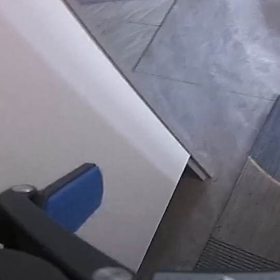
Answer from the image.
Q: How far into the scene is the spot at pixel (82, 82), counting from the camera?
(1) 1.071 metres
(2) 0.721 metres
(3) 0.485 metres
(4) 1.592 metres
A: (2) 0.721 metres
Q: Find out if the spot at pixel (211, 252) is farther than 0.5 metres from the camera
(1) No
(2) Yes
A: (2) Yes
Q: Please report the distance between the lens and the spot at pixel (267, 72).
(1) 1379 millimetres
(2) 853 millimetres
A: (1) 1379 millimetres
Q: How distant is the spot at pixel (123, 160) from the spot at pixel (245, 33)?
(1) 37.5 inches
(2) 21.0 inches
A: (1) 37.5 inches
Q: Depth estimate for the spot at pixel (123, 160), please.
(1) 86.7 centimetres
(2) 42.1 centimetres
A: (1) 86.7 centimetres
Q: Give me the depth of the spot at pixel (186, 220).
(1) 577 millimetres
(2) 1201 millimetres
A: (2) 1201 millimetres
